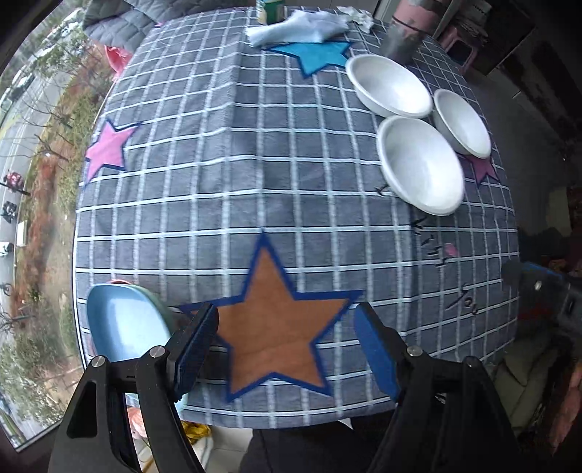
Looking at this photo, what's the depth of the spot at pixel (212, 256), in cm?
It's about 21.7 centimeters away.
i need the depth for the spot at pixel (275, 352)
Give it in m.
Roughly 0.213 meters from the viewpoint.
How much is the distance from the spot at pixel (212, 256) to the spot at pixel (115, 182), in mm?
Best guess: 168 millimeters.
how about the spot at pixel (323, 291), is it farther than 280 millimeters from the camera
no
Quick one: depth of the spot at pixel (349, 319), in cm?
Around 22.1 centimeters.
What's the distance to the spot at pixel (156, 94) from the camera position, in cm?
I'd estimate 22.8 centimeters.
